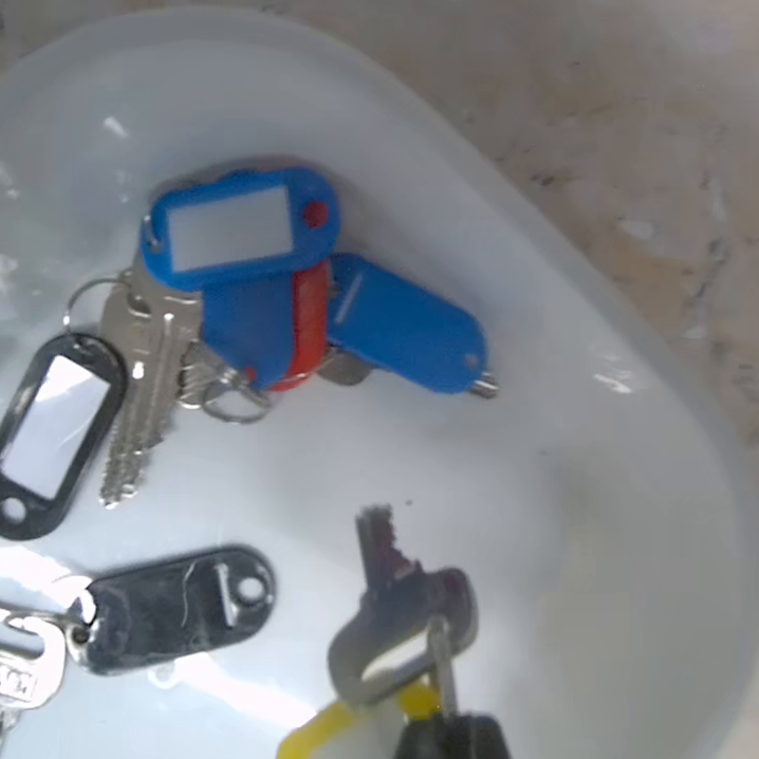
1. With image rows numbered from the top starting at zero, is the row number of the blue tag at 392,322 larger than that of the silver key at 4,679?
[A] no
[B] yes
A
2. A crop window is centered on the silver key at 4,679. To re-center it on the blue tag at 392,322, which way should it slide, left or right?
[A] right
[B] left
A
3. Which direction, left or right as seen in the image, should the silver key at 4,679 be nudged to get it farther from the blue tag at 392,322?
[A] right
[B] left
B
